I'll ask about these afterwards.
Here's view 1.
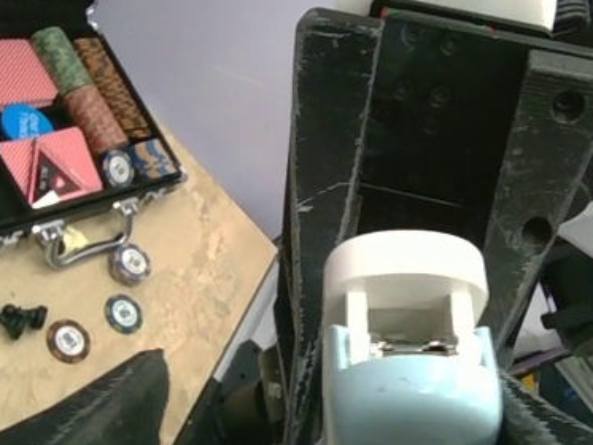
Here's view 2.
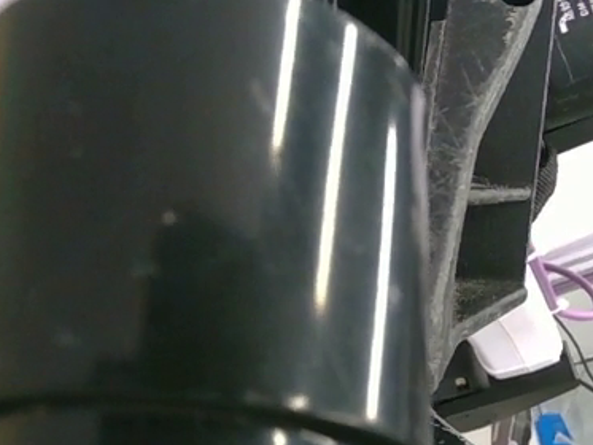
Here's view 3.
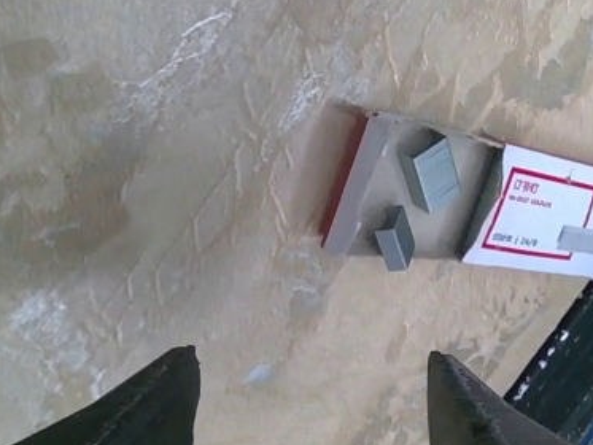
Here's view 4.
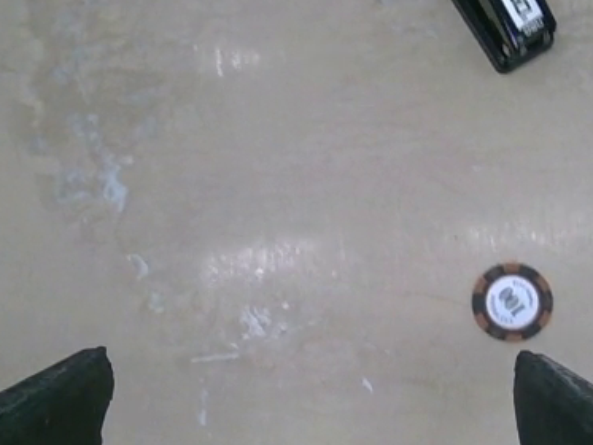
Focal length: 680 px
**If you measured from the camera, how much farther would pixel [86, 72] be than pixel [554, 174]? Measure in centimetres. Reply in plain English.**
The depth of pixel [86, 72] minus the depth of pixel [554, 174] comes out to 5.2 centimetres.

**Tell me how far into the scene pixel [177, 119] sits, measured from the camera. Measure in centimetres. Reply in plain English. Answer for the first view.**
In camera coordinates, pixel [177, 119] has a depth of 86.2 centimetres.

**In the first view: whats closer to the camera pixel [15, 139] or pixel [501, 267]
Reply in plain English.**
Between pixel [15, 139] and pixel [501, 267], the one that comes first in depth is pixel [501, 267].

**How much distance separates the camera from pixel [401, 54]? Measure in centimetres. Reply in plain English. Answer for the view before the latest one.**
The scene depth at pixel [401, 54] is 18.3 centimetres.

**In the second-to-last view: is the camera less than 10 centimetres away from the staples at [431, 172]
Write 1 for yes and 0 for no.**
0

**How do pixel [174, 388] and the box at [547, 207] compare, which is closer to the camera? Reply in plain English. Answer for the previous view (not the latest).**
Of pixel [174, 388] and the box at [547, 207], the shallower in depth is pixel [174, 388].

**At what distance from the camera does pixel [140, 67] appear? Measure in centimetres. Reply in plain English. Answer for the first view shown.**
By my estimate, pixel [140, 67] is 83.8 centimetres from the camera.

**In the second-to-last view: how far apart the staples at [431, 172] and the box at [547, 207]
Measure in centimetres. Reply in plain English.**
The straight-line distance between the staples at [431, 172] and the box at [547, 207] is 4.8 centimetres.

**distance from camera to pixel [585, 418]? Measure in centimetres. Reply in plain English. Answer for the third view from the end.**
The photo places pixel [585, 418] at a depth of 304.4 centimetres.

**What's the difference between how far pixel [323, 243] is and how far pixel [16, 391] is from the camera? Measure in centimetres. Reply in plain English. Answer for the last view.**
Seen from the camera, pixel [323, 243] lies further off than pixel [16, 391] by about 24.1 centimetres.

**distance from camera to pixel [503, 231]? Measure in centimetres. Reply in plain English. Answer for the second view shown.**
The photo places pixel [503, 231] at a depth of 14.7 centimetres.

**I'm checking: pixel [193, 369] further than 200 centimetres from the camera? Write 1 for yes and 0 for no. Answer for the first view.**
0

